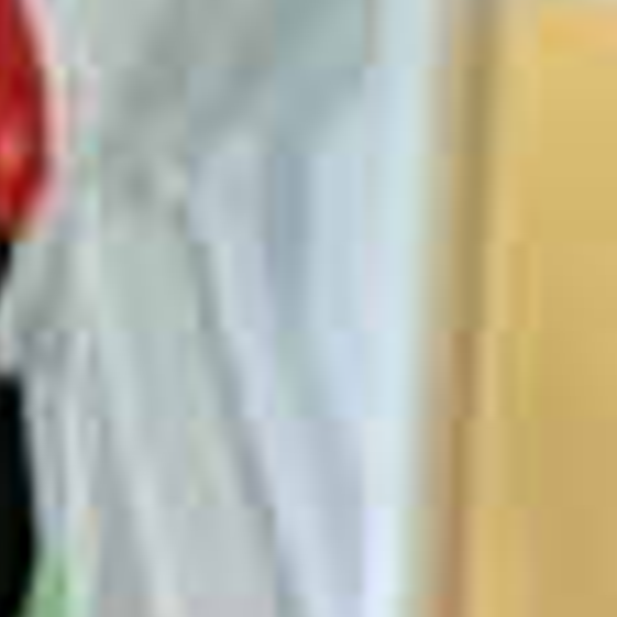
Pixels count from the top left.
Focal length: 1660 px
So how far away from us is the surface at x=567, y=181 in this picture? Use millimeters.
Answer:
94
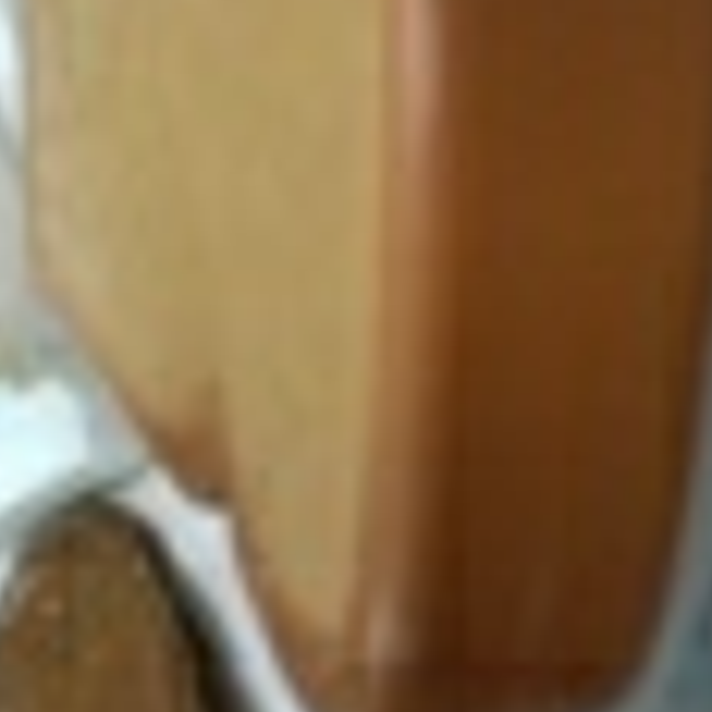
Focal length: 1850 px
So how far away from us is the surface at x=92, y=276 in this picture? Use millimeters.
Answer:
120
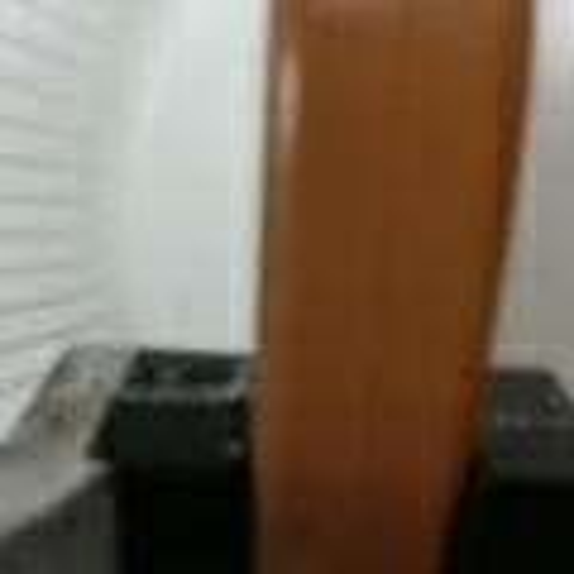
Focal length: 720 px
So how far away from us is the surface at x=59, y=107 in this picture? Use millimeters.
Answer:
164
